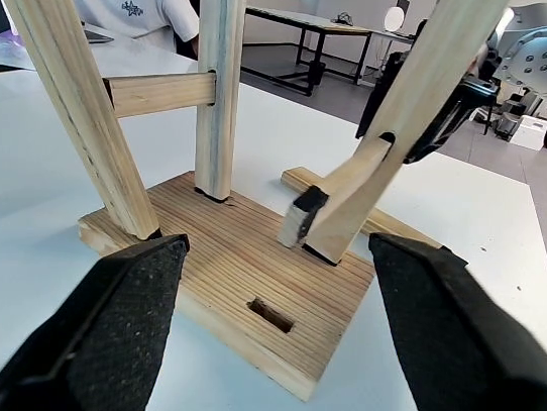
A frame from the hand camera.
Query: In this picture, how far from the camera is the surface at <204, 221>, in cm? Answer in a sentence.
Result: Measured from the camera, the surface at <204, 221> is 28.6cm away.
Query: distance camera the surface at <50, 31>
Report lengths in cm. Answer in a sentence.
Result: The distance from the camera to the surface at <50, 31> is 15.2cm.
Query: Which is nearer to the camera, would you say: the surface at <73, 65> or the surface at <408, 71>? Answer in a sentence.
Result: Depth-wise, of the surface at <73, 65> and the surface at <408, 71>, the nearer is the surface at <73, 65>.
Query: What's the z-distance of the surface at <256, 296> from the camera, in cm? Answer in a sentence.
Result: By my estimate, the surface at <256, 296> is 22.7cm from the camera.
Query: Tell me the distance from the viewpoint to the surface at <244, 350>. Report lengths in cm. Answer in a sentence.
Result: Looking through the camera, the surface at <244, 350> is about 20.2cm away.
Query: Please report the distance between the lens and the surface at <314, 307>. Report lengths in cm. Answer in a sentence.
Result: The picture puts the surface at <314, 307> at a depth of 23.0cm.
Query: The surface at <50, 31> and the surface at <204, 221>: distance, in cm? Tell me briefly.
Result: Straight-line distance, the surface at <50, 31> to the surface at <204, 221>: 17.3cm.
